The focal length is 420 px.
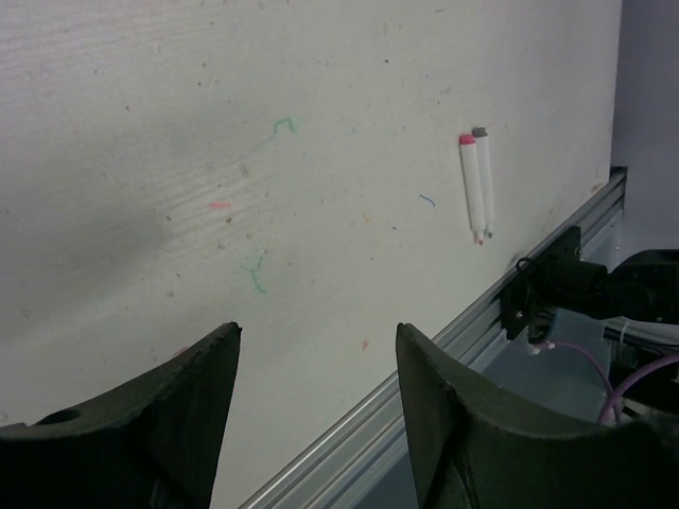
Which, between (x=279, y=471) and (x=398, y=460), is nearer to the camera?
(x=279, y=471)

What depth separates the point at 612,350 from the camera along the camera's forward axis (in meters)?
0.835

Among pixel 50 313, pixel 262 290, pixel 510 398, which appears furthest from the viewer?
pixel 262 290

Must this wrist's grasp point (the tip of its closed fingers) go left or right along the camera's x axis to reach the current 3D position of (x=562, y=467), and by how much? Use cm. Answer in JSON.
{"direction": "right", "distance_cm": 3.3}

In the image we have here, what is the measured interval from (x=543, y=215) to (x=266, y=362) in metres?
0.397

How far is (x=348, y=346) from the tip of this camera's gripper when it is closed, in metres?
0.177

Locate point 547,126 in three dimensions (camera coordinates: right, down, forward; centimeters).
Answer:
(23.0, -14.9, 46.7)

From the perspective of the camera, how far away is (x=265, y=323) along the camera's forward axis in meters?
0.263

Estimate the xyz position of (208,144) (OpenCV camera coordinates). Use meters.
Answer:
(-0.072, -0.059, 0.216)

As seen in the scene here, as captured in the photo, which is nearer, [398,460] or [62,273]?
[62,273]

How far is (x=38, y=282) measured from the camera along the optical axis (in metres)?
0.179

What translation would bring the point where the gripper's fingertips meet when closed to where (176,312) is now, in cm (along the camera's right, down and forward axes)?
(-8.3, 0.5, 7.4)

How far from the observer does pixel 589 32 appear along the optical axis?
0.489 m

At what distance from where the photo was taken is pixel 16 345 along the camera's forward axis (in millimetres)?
178

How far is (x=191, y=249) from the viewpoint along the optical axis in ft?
0.725

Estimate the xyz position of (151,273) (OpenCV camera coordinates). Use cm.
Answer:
(-9.9, 0.8, 21.0)

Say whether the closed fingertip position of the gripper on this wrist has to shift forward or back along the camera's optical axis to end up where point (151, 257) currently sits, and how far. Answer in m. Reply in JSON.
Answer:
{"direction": "forward", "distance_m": 0.060}

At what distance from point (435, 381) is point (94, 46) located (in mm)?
193

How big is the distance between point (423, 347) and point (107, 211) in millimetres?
160

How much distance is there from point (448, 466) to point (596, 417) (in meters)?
0.974

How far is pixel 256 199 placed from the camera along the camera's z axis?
0.791 feet

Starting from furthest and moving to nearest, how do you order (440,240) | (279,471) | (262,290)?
1. (440,240)
2. (279,471)
3. (262,290)

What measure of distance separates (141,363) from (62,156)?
0.108 meters

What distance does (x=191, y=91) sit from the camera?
205mm

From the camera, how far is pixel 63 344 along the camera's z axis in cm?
19.0

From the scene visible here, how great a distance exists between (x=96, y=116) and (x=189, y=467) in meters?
0.159
